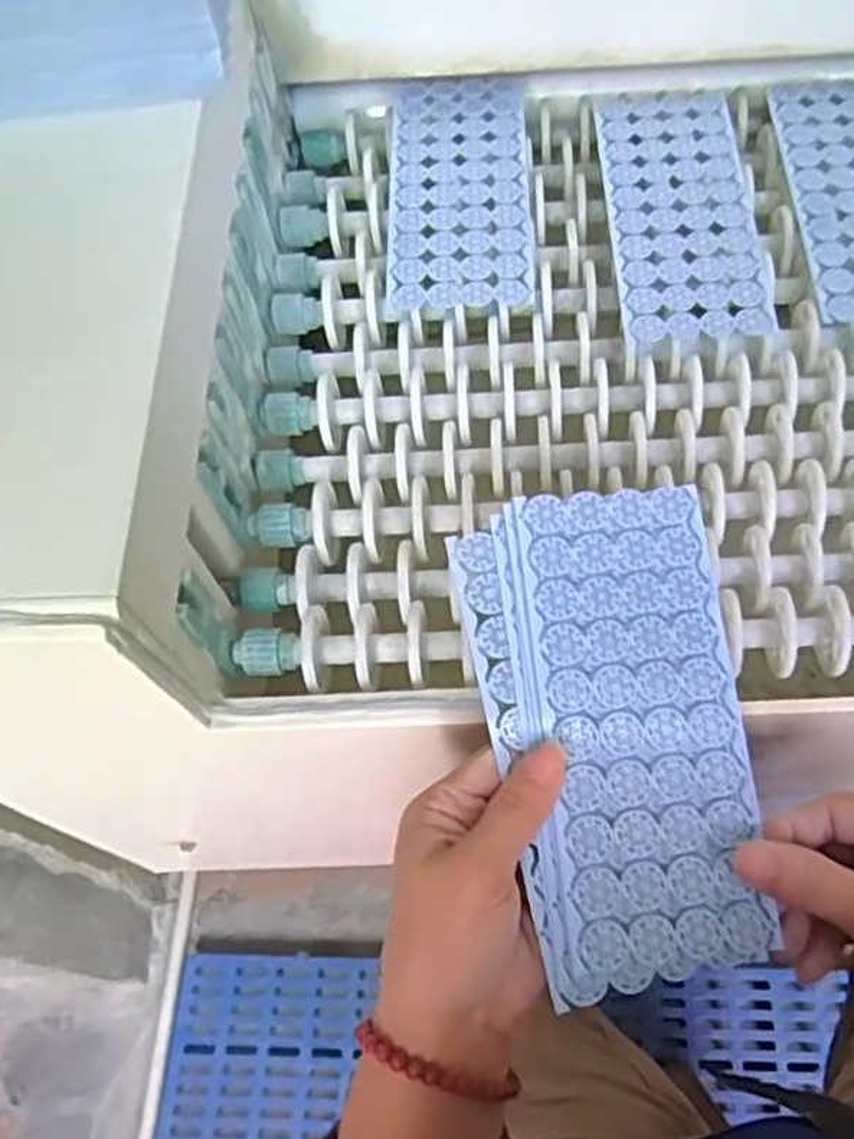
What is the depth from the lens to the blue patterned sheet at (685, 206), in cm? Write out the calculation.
Edges: (665, 95), (698, 340)
Actual size parallel to the image plane ≈ 13.9 cm
Size in pixels = √((698 - 665)² + (340 - 95)²) = 247 px
Focal length ≈ 900 px
Depth = focal length × actual size / size in pixels = 900 × 13.9 / 247 = 50.6 cm
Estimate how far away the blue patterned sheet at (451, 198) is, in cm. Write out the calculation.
Edges: (455, 81), (454, 310)
Actual size parallel to the image plane ≈ 13.2 cm
Size in pixels = √((455 - 454)² + (310 - 81)²) = 229 px
Depth = focal length × actual size / size in pixels = 900 × 13.2 / 229 = 51.9 cm
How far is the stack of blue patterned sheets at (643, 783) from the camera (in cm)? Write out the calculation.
Edges: (572, 494), (680, 981)
Actual size parallel to the image plane ≈ 19.6 cm
Size in pixels = √((680 - 572)² + (981 - 494)²) = 499 px
Depth = focal length × actual size / size in pixels = 900 × 19.6 / 499 = 35.4 cm
